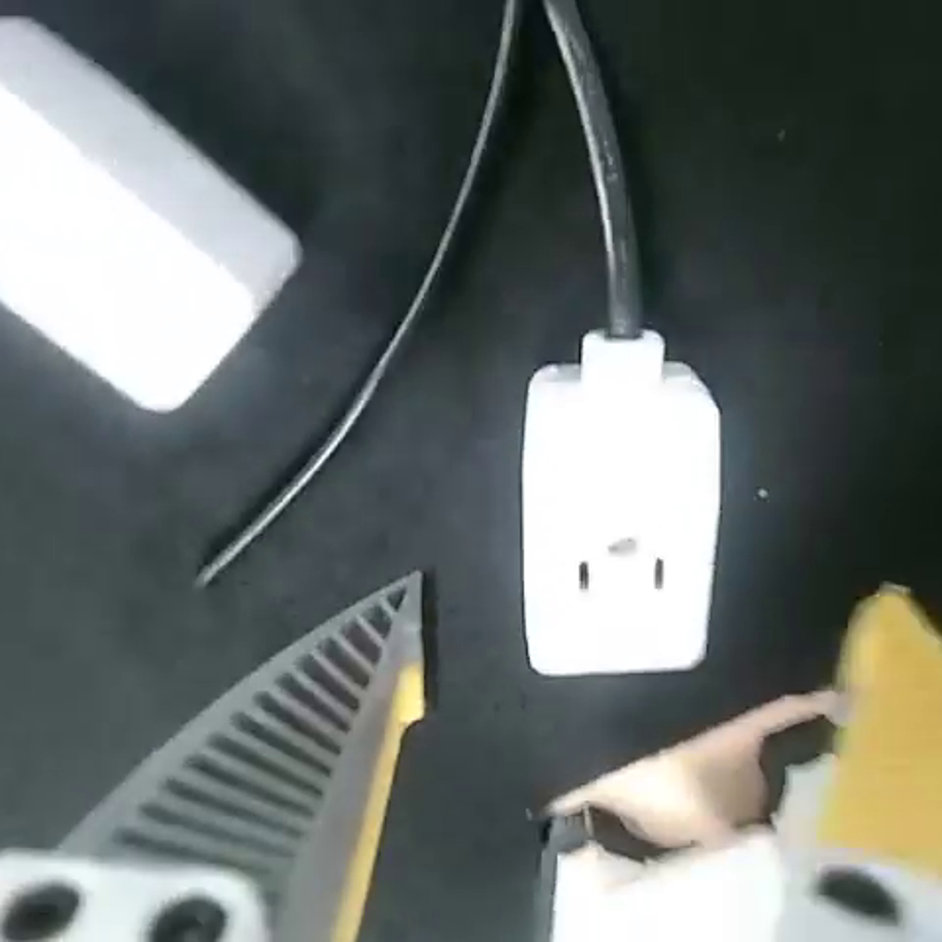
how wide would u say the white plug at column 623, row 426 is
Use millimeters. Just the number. 30
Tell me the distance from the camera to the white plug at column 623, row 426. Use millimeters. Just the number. 130
